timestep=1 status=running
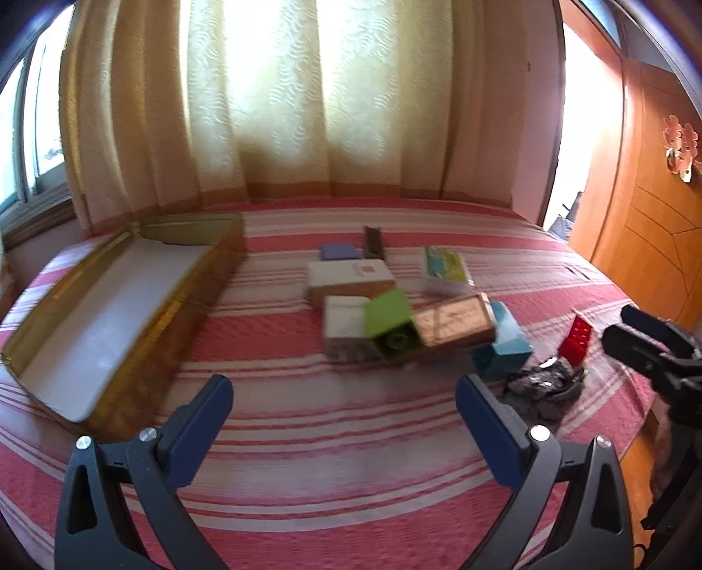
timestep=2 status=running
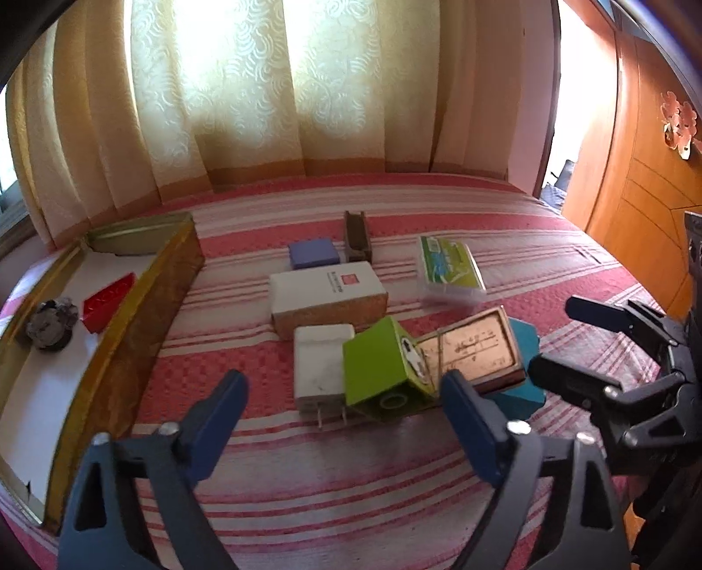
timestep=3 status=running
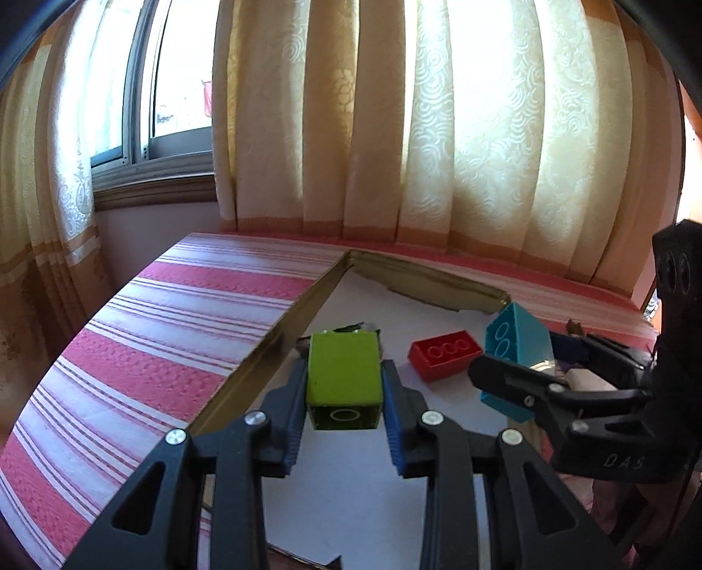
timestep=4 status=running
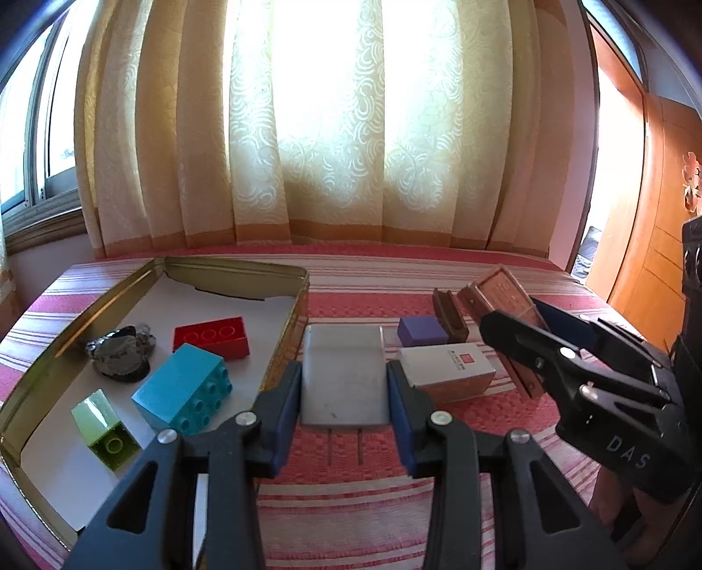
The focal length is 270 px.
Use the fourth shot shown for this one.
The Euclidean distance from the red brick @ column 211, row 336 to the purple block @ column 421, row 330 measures 189 millimeters.
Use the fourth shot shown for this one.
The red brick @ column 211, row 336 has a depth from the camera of 203 millimeters.
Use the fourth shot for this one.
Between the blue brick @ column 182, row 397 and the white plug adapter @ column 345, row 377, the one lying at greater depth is the blue brick.
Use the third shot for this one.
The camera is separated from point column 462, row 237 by 454 millimeters.
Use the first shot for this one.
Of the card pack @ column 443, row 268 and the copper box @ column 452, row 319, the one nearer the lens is the copper box.
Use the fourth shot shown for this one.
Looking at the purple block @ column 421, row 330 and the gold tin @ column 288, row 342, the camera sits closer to the gold tin.
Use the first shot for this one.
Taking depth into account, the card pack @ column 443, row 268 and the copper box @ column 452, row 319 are 112 millimeters apart.
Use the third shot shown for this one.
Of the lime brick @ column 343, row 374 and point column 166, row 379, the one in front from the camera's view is the lime brick @ column 343, row 374.
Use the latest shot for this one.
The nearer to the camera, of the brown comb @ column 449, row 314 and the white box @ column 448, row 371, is the white box.
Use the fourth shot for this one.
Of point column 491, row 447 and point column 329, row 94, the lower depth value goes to point column 491, row 447.
